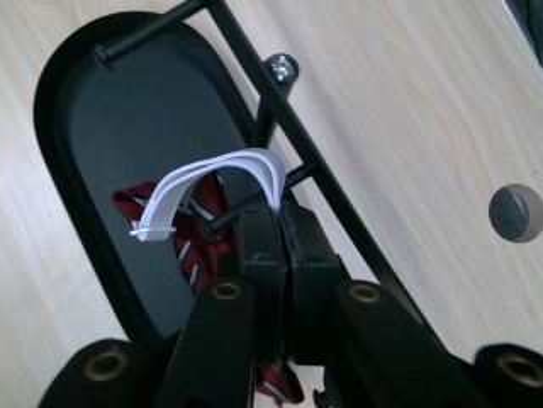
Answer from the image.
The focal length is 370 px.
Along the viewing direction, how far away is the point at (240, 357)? The camera is 0.05 meters from the point at (240, 357).
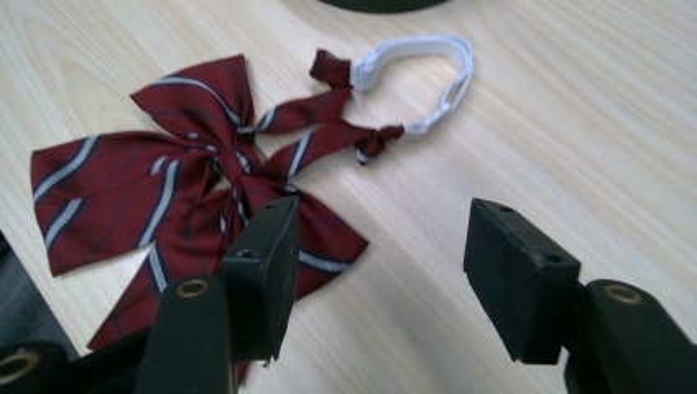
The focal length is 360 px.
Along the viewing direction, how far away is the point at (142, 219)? The camera is 0.16 meters from the point at (142, 219).
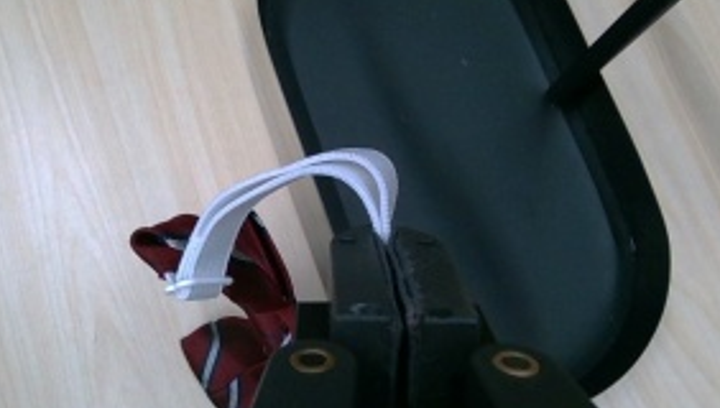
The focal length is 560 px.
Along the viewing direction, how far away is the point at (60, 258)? The camera is 0.28 meters from the point at (60, 258).
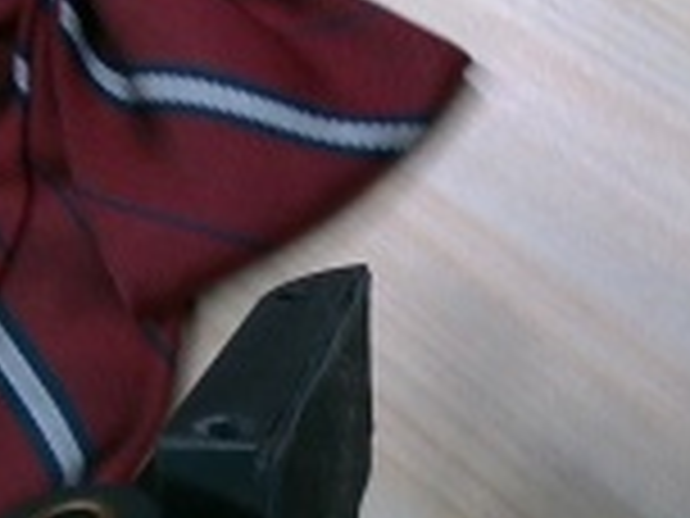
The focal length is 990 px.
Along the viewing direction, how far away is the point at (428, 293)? The camera is 0.13 meters from the point at (428, 293).
